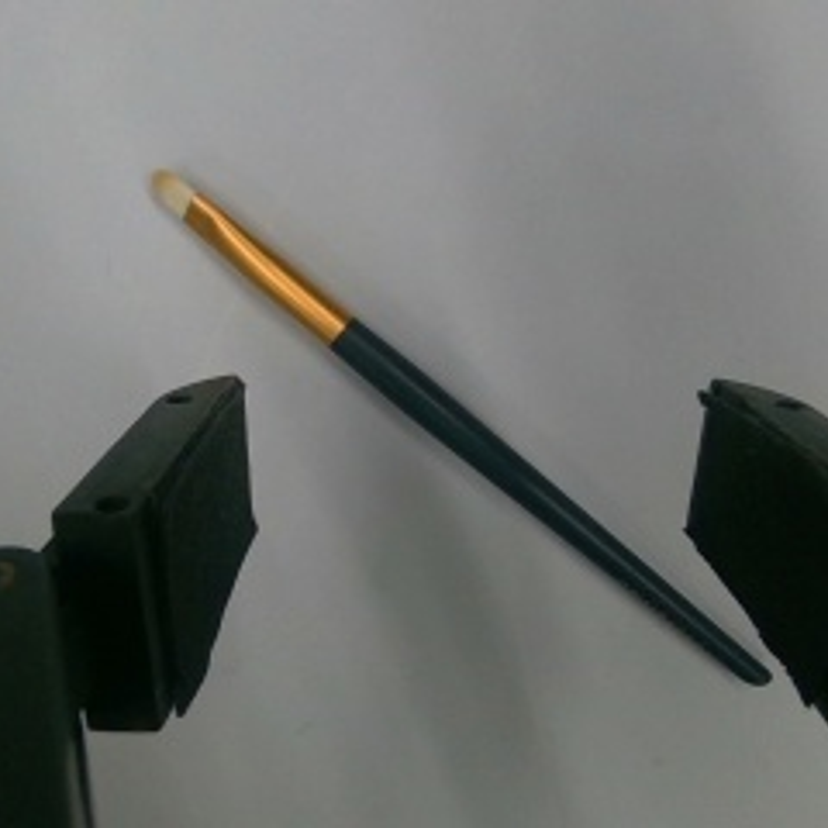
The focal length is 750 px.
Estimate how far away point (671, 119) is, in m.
0.143
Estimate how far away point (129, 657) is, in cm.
7.1
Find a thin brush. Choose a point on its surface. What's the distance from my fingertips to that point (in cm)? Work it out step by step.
Where the fingertips would meet: pixel (472, 457), depth ~ 11.2 cm
Thin brush: pixel (443, 419), depth ~ 13.9 cm
Forward = object depth - fingertip depth = 13.9 - 11.2 = 2.7 cm
Right of the fingertips ~ -0.3 cm
Down from the fingertips ~ -0.5 cm
Straight-line distance = sqrt(forward**2 + right**2 + down**2) = sqrt(2.7**2 + (-0.3)**2 + (-0.5)**2) = 2.8 cm
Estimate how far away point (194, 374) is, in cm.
14.1
